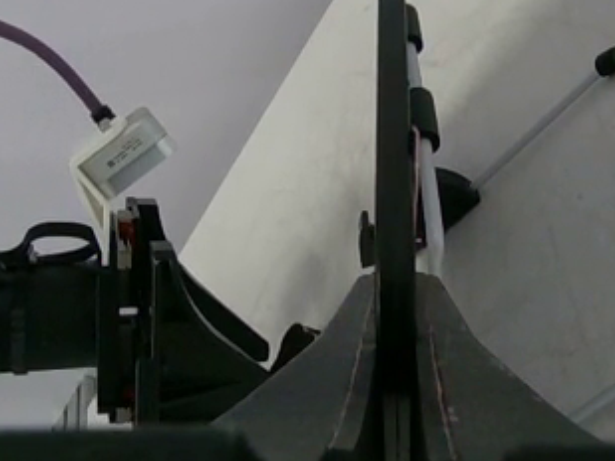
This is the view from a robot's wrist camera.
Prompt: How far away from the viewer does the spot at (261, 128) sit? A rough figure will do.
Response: 0.76 m

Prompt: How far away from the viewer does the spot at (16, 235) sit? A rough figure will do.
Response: 0.81 m

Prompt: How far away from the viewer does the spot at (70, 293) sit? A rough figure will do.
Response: 0.39 m

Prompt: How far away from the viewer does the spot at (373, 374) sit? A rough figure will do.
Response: 0.10 m

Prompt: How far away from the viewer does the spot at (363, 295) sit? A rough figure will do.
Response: 0.13 m

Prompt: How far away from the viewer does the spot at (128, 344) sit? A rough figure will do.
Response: 0.38 m

